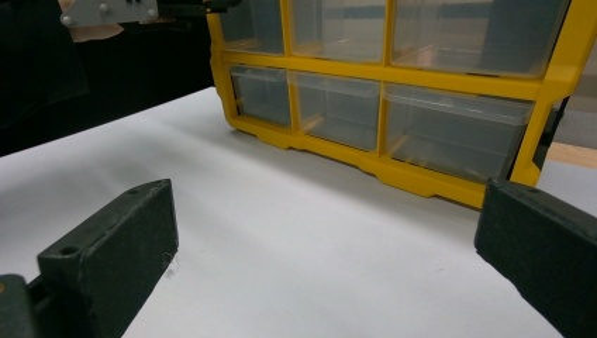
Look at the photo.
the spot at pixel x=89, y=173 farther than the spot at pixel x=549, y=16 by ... 20.9 cm
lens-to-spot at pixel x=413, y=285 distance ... 21.7 cm
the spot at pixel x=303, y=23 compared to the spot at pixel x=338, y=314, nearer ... The spot at pixel x=338, y=314
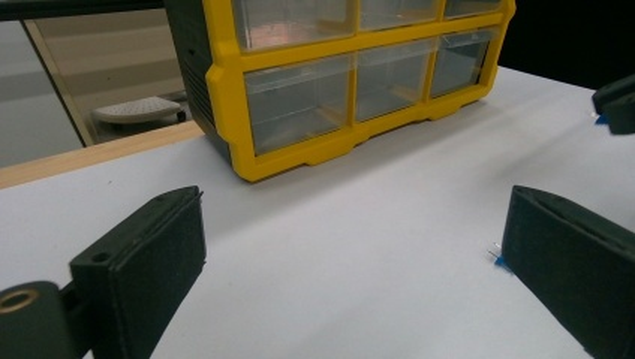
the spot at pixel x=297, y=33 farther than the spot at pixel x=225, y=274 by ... 4.1 cm
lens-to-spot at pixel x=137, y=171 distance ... 33.7 cm
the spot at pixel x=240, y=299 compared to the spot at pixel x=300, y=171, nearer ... The spot at pixel x=240, y=299
